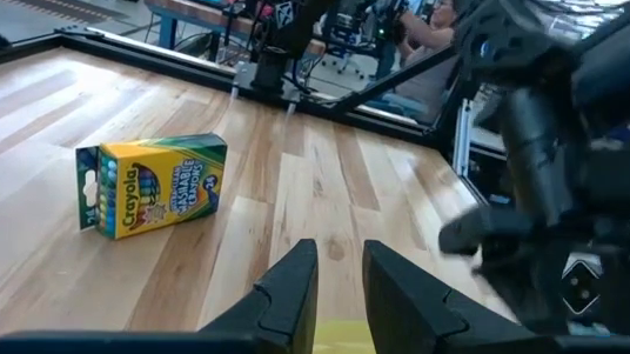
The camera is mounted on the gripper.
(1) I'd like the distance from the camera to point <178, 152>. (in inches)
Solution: Close to 12.2 inches.
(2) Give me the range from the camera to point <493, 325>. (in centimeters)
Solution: Its depth is about 6.1 centimeters.
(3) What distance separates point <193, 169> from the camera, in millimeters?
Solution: 327 millimeters, roughly.
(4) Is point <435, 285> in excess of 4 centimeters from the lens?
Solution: yes
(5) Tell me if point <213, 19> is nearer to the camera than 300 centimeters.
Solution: yes
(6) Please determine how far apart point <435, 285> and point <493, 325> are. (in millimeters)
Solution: I get 16 millimeters.
